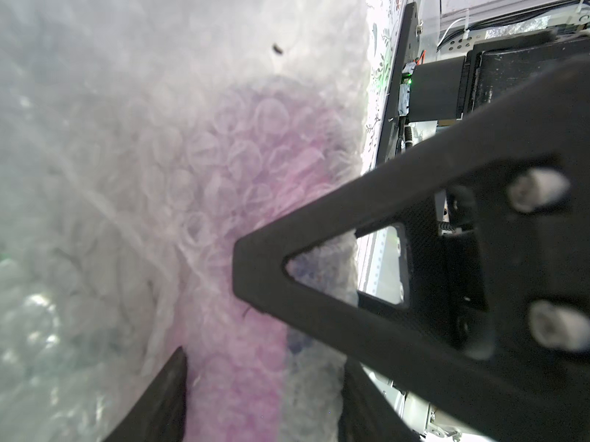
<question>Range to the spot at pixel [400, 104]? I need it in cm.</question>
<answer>~31.5 cm.</answer>
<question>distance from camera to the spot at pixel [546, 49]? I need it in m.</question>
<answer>~0.257 m.</answer>
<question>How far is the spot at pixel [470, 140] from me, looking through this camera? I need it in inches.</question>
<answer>~2.1 in.</answer>
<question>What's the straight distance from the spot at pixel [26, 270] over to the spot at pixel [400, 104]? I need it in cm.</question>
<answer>~35.5 cm.</answer>
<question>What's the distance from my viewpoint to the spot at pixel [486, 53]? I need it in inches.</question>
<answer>~11.5 in.</answer>
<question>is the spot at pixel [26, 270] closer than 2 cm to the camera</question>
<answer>No.</answer>
